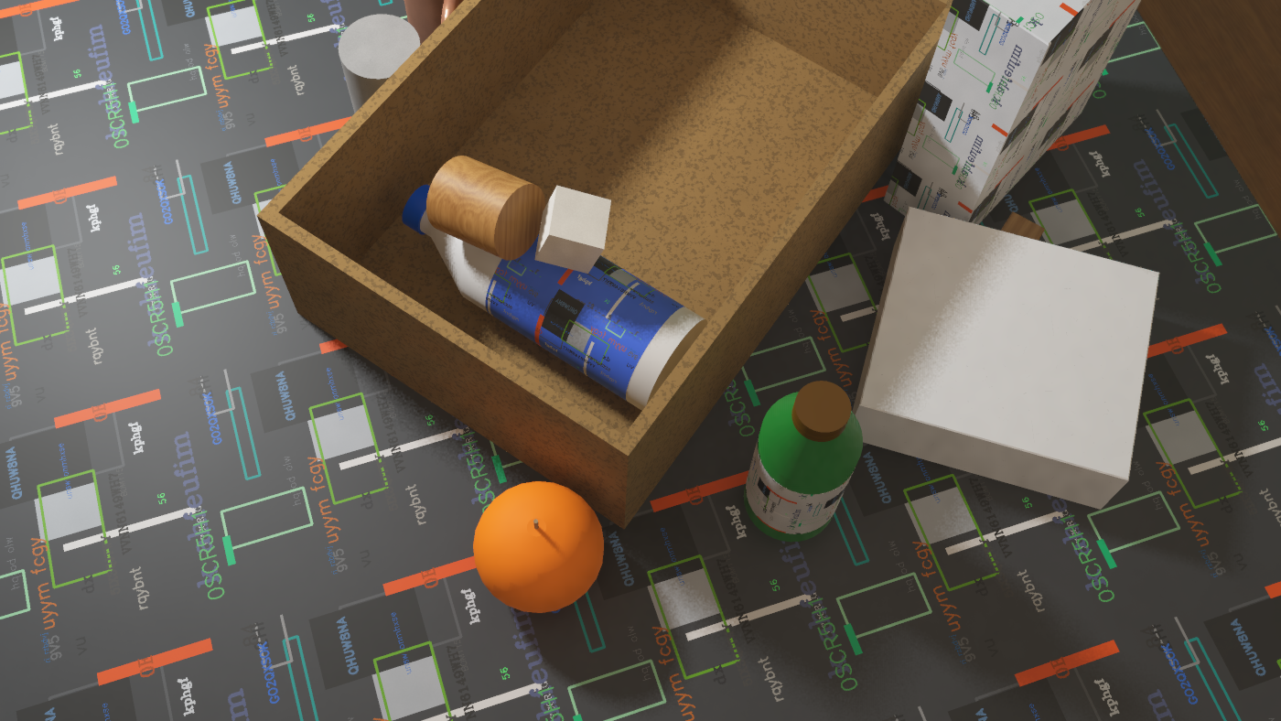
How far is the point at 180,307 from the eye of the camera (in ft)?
2.93

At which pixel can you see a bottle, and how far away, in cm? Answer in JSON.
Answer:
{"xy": [573, 310], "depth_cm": 82.4}

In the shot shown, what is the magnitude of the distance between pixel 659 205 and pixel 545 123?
104mm

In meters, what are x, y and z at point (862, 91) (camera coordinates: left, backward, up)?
(-0.160, -0.981, 0.193)

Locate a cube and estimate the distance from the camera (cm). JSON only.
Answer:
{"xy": [573, 230], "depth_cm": 78.7}

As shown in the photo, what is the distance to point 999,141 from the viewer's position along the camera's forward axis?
32.08 inches

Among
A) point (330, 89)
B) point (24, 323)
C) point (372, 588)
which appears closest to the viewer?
point (372, 588)

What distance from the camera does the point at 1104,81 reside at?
99.5cm

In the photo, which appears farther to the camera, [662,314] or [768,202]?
[768,202]

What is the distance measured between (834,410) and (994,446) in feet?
0.48

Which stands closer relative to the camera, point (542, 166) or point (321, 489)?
point (321, 489)

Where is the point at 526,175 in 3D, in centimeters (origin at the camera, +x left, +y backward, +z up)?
(7.9, -94.2, 12.8)

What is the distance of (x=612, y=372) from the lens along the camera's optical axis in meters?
0.82

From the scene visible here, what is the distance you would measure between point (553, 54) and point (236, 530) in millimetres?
405

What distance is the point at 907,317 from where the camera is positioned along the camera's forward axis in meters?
0.85

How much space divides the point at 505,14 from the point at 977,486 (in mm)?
432

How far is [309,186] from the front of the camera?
0.80m

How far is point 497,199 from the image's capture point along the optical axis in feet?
2.59

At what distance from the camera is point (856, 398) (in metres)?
0.86
